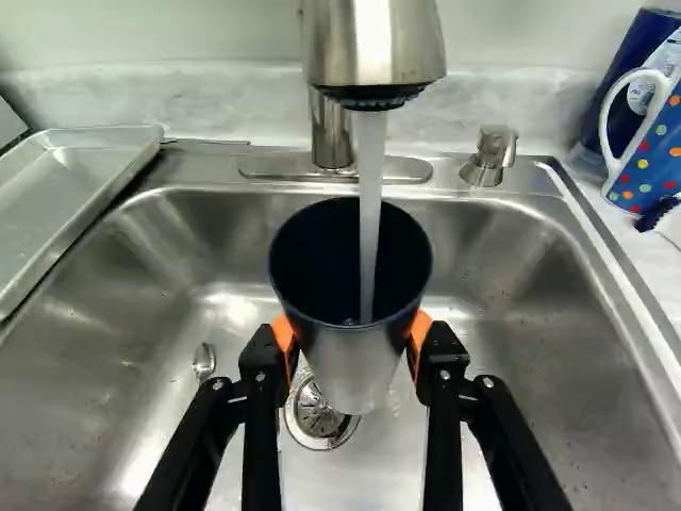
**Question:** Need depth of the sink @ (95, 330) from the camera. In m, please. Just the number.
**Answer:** 0.287

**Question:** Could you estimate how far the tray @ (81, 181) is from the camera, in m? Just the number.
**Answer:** 0.336

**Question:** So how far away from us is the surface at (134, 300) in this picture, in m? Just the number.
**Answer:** 0.330

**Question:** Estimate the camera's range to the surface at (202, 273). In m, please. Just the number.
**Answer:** 0.419

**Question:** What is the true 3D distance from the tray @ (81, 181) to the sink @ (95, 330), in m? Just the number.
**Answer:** 0.210

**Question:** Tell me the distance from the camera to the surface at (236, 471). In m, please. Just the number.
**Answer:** 0.326

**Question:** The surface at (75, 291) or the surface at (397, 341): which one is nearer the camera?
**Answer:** surface at (397, 341)

